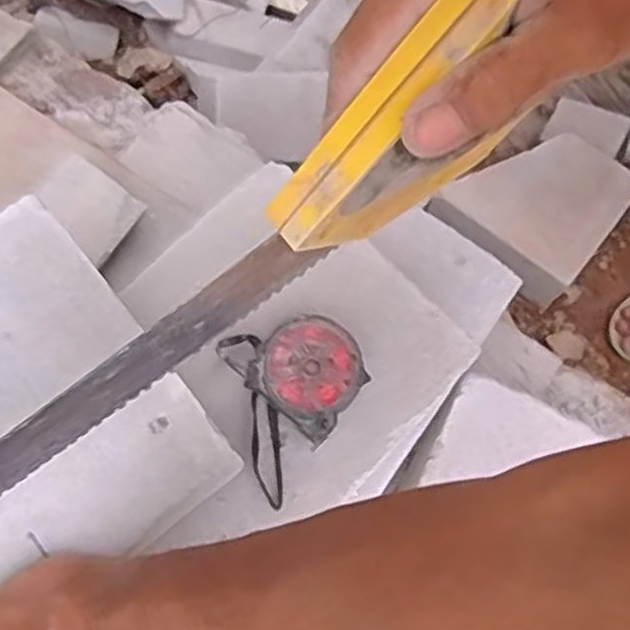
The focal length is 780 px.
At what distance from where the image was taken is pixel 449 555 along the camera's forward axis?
221 mm

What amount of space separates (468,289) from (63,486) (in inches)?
13.23

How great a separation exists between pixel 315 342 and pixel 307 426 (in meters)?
0.050

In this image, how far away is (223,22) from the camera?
0.972 metres

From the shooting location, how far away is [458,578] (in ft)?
0.695

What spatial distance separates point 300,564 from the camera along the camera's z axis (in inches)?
10.48

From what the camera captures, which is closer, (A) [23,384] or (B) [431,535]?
(B) [431,535]

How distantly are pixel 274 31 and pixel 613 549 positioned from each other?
0.914m

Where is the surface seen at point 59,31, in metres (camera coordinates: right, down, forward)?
(-0.331, -0.367, 0.990)

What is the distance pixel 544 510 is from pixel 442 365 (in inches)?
12.18

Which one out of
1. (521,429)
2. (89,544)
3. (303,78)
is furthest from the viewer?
(303,78)

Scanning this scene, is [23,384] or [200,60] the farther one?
[200,60]

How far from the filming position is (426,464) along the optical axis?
588 millimetres

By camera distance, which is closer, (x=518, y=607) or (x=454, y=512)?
(x=518, y=607)

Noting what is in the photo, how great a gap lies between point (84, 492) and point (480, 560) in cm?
25.9

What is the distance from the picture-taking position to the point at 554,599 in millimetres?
190

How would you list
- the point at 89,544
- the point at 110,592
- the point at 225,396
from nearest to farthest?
the point at 110,592 → the point at 89,544 → the point at 225,396

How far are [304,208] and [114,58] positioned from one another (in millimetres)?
798

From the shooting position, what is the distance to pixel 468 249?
0.610 meters

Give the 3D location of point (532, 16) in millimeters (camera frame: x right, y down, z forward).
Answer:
(71, -98, 255)

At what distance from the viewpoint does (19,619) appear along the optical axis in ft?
1.172

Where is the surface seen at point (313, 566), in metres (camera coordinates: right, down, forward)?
(-0.001, 0.082, 0.258)

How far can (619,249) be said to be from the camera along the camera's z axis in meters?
0.986
